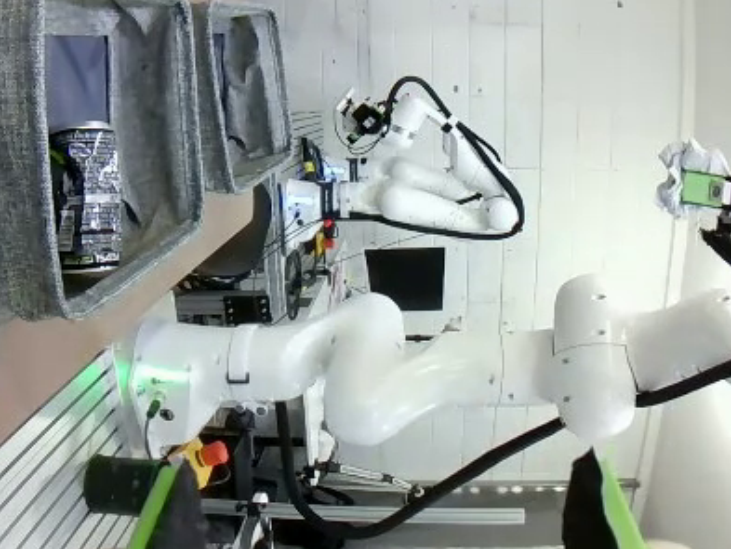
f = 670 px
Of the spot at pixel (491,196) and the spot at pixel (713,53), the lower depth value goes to the spot at pixel (491,196).
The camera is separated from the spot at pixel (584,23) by 3.37m.
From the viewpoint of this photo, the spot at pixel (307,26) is 3.55m away.
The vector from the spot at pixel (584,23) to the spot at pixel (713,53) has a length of 0.72m.
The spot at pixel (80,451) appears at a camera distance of 0.78m.
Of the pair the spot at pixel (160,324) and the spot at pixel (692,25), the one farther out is the spot at pixel (692,25).
